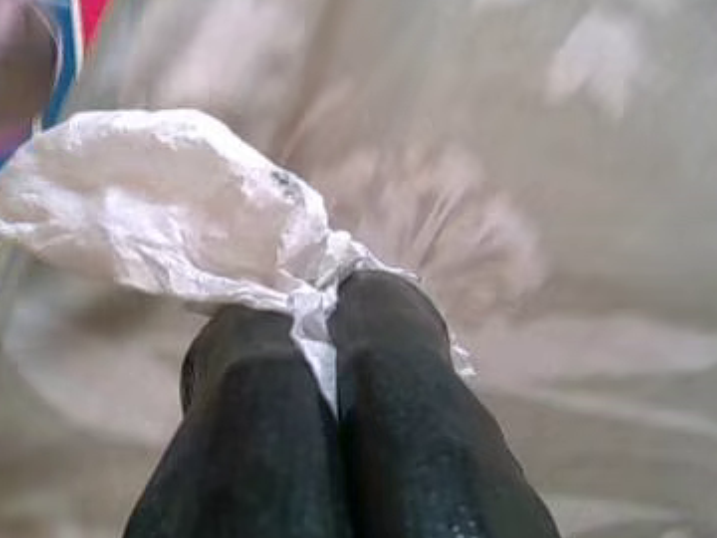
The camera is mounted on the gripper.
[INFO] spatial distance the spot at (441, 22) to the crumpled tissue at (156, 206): 4 inches
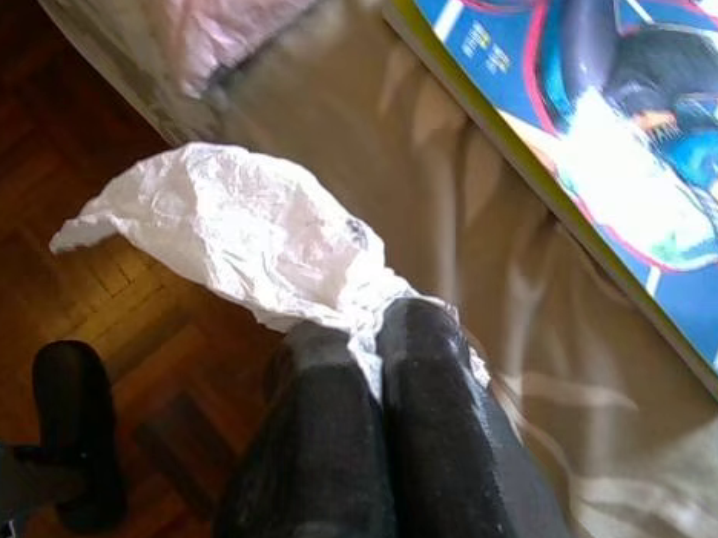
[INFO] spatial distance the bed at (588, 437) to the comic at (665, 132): 5 inches
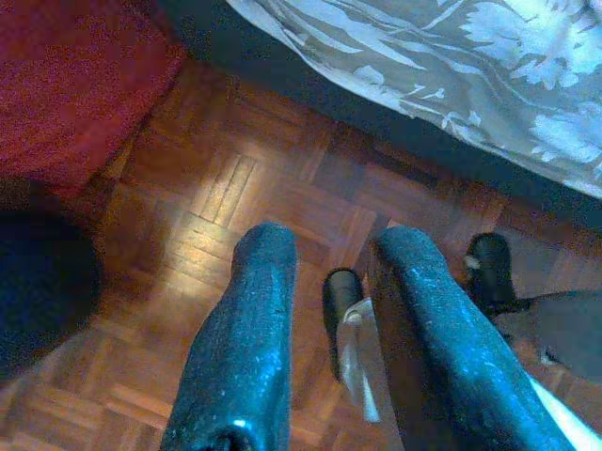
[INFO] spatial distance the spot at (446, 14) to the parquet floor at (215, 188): 18 inches
